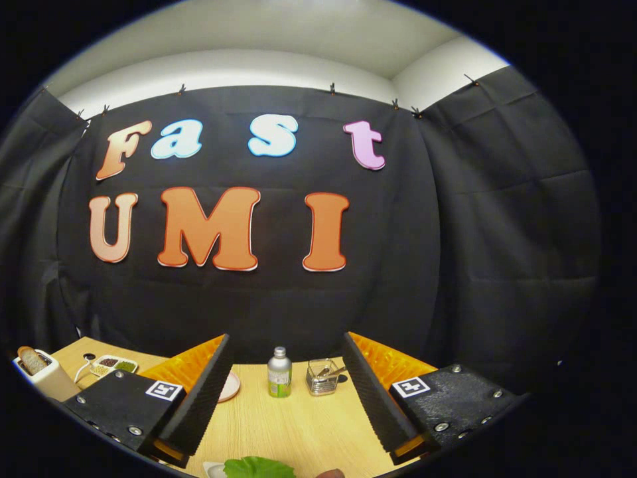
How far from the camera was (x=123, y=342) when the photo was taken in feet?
1.797

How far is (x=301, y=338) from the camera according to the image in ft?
2.388

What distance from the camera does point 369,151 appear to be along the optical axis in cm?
81.2

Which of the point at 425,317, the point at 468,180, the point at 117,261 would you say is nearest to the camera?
the point at 117,261

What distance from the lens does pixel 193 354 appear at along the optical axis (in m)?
0.093

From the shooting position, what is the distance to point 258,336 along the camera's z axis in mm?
685

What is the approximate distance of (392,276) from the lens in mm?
828

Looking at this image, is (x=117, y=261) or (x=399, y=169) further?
(x=399, y=169)

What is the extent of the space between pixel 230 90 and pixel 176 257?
814 mm

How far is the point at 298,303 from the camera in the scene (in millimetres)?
728

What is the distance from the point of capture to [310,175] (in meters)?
0.739

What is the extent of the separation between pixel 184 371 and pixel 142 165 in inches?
34.01

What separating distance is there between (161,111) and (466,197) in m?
1.308

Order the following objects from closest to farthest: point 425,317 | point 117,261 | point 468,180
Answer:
point 117,261
point 468,180
point 425,317

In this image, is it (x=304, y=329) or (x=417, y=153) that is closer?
(x=304, y=329)

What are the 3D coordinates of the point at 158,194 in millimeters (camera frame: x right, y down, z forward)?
(-544, -189, 592)

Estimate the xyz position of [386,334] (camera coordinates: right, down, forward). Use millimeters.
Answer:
(300, 450, 805)

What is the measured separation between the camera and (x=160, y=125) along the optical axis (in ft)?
1.909

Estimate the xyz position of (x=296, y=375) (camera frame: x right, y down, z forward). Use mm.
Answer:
(-52, 475, 538)

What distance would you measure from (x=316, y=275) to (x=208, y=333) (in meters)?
0.466

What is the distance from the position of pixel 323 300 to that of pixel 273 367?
0.374 m

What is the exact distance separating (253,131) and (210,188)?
0.295 metres
